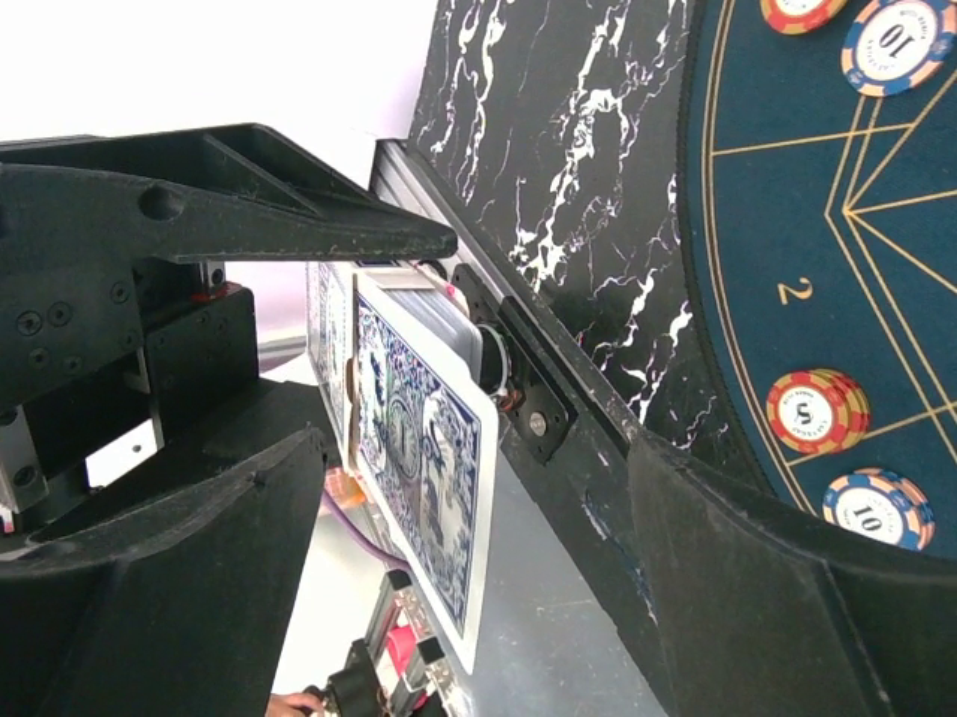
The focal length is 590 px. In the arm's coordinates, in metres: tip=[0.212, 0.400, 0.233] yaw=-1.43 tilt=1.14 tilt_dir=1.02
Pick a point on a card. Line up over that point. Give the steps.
Card: at (426, 436)
Spot straight below the gripper: (473, 442)
Error right in the image ≈ 0.013 m (measured in the arm's xy plane; from this camera angle, the point appears left of the landing spot)
Error up in the image ≈ 0.009 m
Image right, in the arm's axes = (cos(yaw), sin(yaw)) = (cos(-1.43), sin(-1.43)) = (0.140, -0.990)
Image up, in the arm's axes = (-sin(yaw), cos(yaw)) = (0.990, 0.140)
Move = error right * image right + error up * image up = 0.013 * (0.140, -0.990) + 0.009 * (0.990, 0.140) = (0.011, -0.012) m
Goal = tip + move = (0.212, 0.400) + (0.011, -0.012) = (0.223, 0.388) m
Length of the move = sqrt(0.011^2 + (-0.012)^2) = 0.016 m
Already lined up (within 0.02 m)? 0.016 < 0.02, so yes
